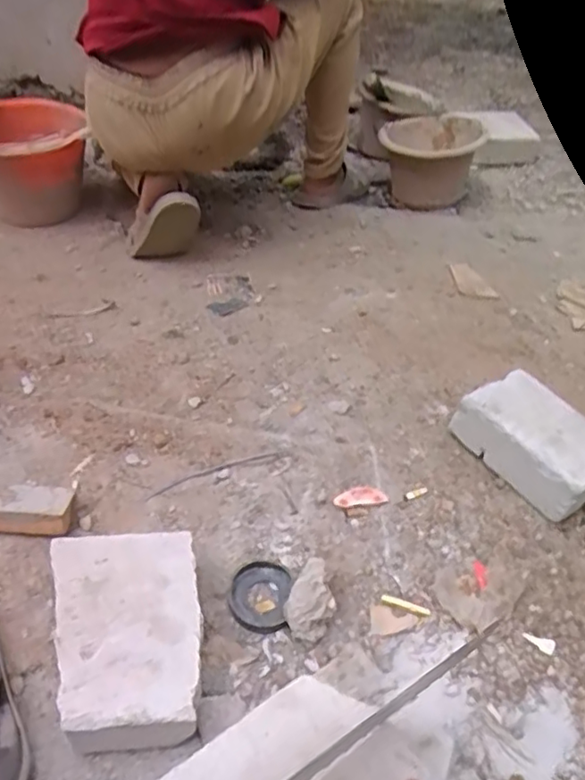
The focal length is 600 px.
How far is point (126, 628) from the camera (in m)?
0.600
